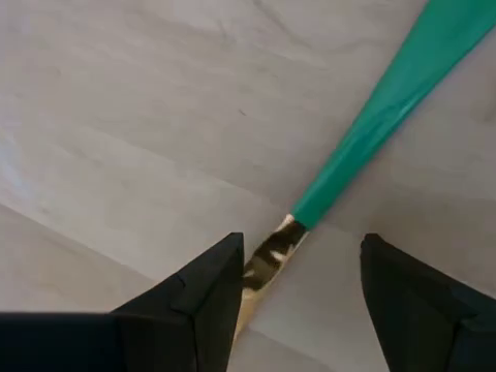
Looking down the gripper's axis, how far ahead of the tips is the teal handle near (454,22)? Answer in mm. 19mm
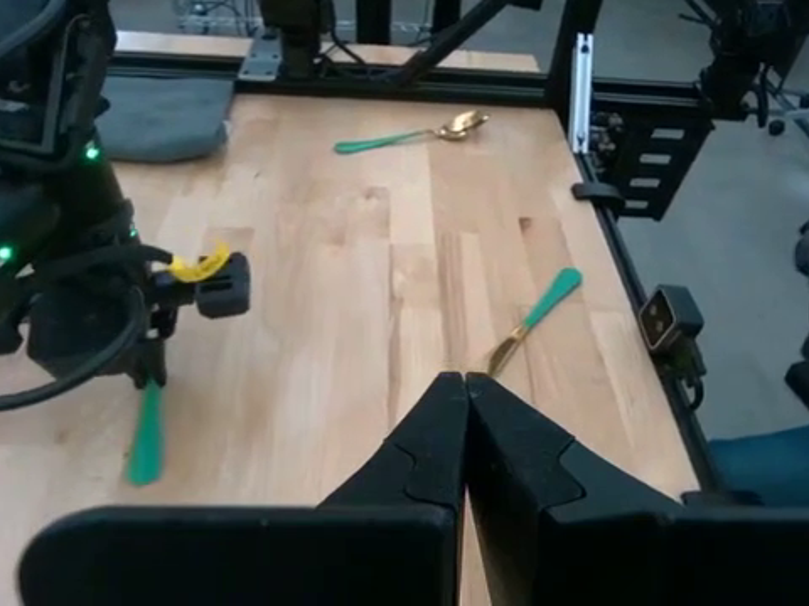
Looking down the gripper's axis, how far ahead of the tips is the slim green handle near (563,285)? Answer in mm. 408mm
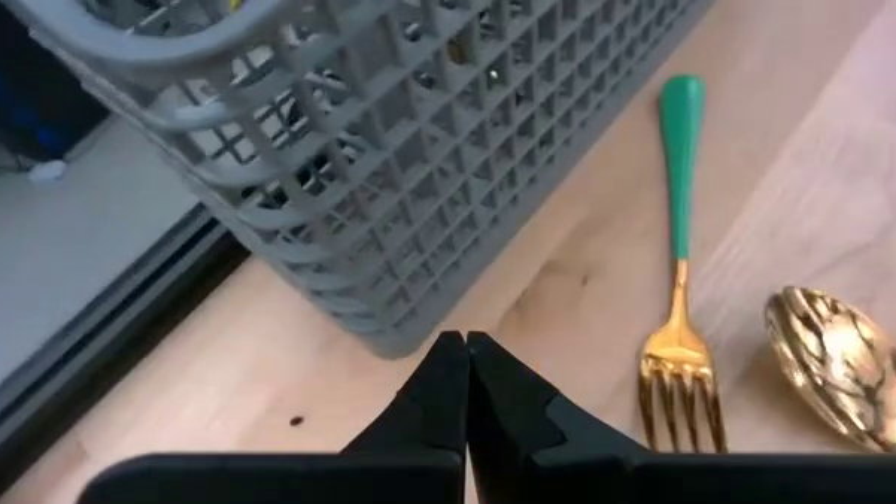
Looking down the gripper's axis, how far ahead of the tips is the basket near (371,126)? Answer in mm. 21mm
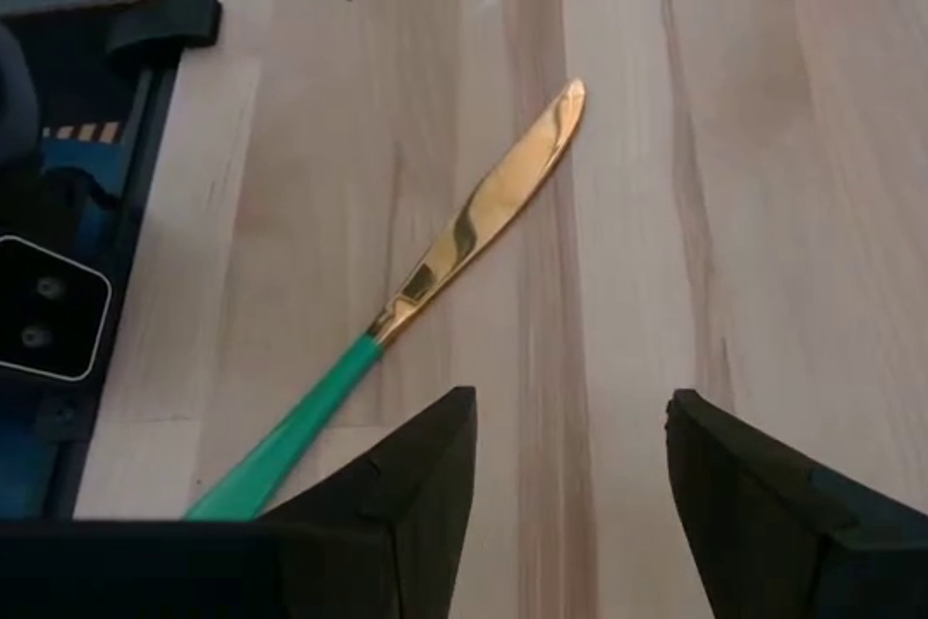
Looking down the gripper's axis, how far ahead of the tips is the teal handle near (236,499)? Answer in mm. 59mm
